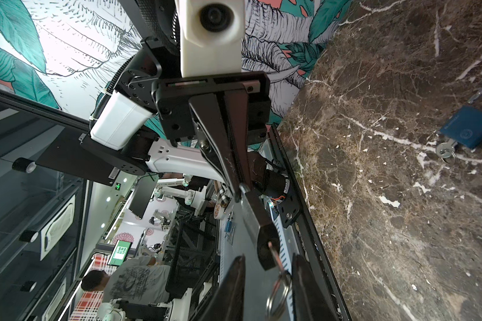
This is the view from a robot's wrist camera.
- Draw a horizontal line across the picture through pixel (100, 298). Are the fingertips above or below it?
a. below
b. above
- b. above
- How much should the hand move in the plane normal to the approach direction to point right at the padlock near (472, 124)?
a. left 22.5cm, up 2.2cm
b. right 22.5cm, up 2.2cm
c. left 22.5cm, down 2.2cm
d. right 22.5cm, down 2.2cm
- b. right 22.5cm, up 2.2cm
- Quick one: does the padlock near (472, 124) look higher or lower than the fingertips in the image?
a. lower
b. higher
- b. higher
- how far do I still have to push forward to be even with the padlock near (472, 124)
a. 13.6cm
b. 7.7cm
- a. 13.6cm
